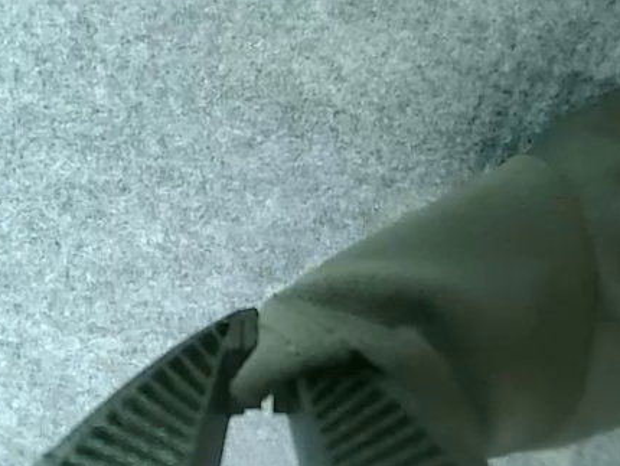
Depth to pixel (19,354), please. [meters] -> 0.253 m
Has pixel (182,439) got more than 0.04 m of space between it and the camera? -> Yes
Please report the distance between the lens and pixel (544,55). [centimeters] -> 21.1 cm
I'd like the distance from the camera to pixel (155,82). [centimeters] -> 23.5 cm
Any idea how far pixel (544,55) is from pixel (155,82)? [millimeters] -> 134 mm
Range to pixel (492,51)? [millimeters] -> 214 mm
